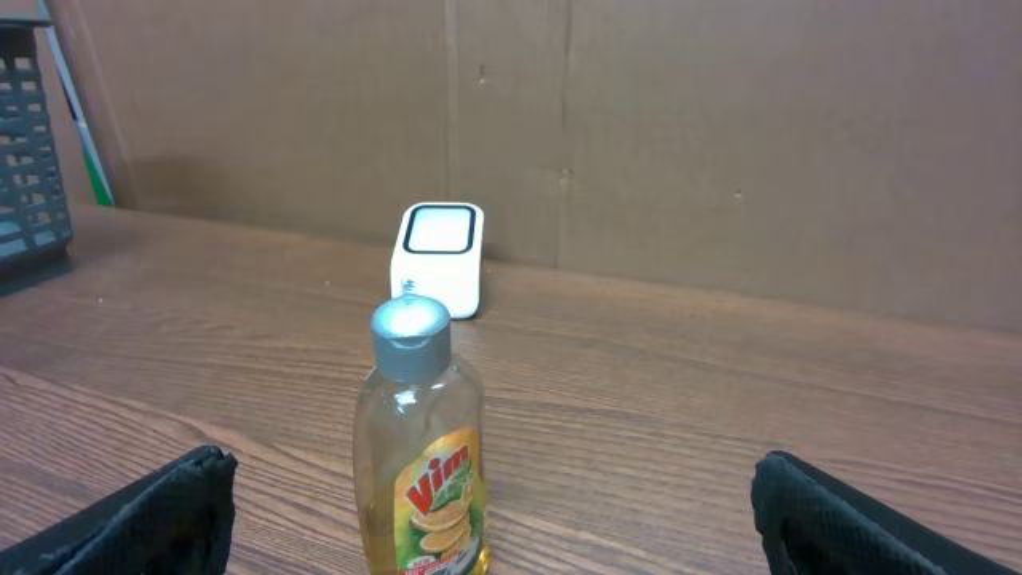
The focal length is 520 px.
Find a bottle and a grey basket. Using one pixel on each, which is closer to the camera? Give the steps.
Bottle: at (420, 476), depth ≈ 21.8 cm
Grey basket: at (34, 200), depth ≈ 57.7 cm
Comparison: 21.8 < 57.7
Closer to the camera: bottle
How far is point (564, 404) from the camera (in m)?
0.41
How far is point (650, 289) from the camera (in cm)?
60.3
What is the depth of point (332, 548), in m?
0.29
